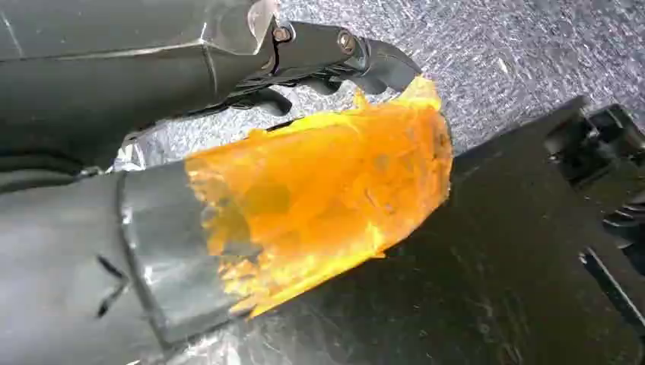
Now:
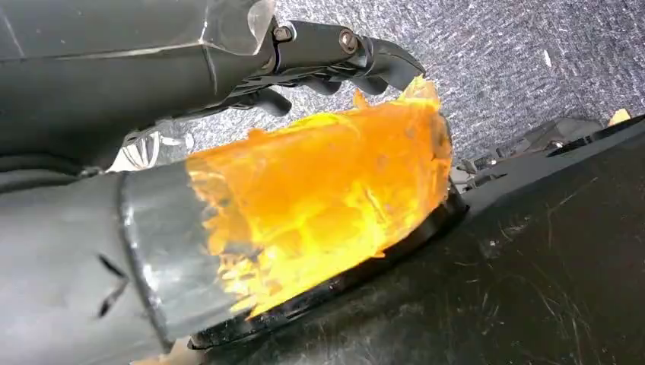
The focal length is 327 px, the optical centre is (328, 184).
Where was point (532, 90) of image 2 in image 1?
[494, 95]
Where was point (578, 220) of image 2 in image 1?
[483, 187]
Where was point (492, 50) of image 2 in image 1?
[453, 62]
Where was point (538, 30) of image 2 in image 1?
[492, 41]
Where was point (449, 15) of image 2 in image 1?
[410, 34]
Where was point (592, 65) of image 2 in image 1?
[543, 67]
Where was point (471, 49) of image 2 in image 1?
[435, 63]
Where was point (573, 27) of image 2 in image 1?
[522, 36]
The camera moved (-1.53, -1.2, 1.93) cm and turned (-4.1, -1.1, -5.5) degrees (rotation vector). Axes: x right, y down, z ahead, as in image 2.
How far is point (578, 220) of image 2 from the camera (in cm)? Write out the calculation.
In image 1: (483, 187)
Lens distortion: small
Corrected for the turn = (483, 187) rotated by (4.1, 1.1, 5.5) degrees = (491, 179)
Disparity in x = 491 - 578 = -87 px
Pixels from centre = 491 - 328 = 163 px
Depth = (focal length * move right - pixels from centre * move ahead) / disparity = (327 * (-1.53) - 163 * 1.93) / (-87) = (-500.31 - 314.59) / (-87) = -814.9 / (-87) = 9.4 cm
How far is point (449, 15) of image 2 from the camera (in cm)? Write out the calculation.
In image 1: (410, 34)
Lens distortion: small
Corrected for the turn = (410, 34) rotated by (4.1, 1.1, 5.5) degrees = (436, 13)
Disparity in x = 436 - 449 = -13 px
Pixels from centre = 436 - 328 = 108 px
Depth = (focal length * move right - pixels from centre * move ahead) / disparity = (327 * (-1.53) - 108 * 1.93) / (-13) = (-500.31 - 208.44) / (-13) = -708.75 / (-13) = 54.5 cm
